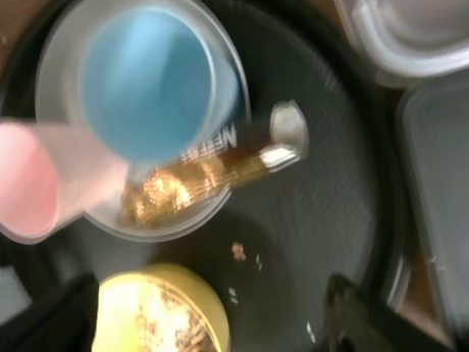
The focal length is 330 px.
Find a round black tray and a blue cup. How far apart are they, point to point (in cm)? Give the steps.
Round black tray: at (317, 223), depth ~ 23.0 cm
Blue cup: at (161, 86), depth ~ 16.9 cm
Offset in the image plane ~ 12.8 cm
Depth offset = 23.0 - 16.9 = 6.1 cm
Total distance = sqrt(offset in the image plane**2 + depth offset**2) = sqrt(12.8**2 + 6.1**2) = 14.2 cm
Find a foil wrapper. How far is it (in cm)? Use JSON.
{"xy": [186, 182], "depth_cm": 22.7}
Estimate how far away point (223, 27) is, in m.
0.230
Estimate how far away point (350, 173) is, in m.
0.216
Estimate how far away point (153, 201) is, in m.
0.256
